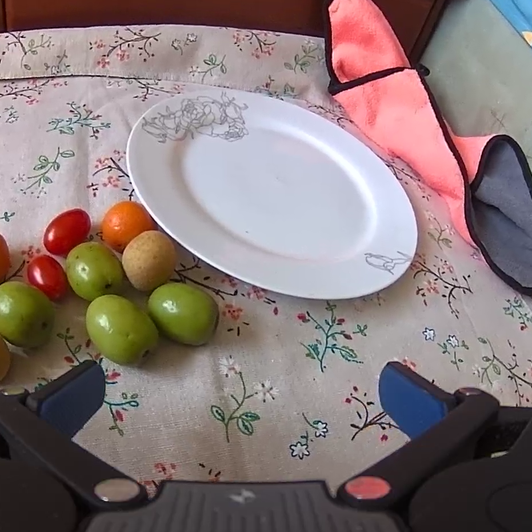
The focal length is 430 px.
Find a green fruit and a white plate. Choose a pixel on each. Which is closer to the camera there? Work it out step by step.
Green fruit: pixel (122, 330), depth ≈ 17.7 cm
White plate: pixel (264, 188), depth ≈ 28.0 cm
Compare the depths: 17.7 < 28.0
Closer to the camera: green fruit
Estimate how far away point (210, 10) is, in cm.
34.8
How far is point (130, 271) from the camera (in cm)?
19.9
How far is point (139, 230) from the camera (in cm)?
21.6
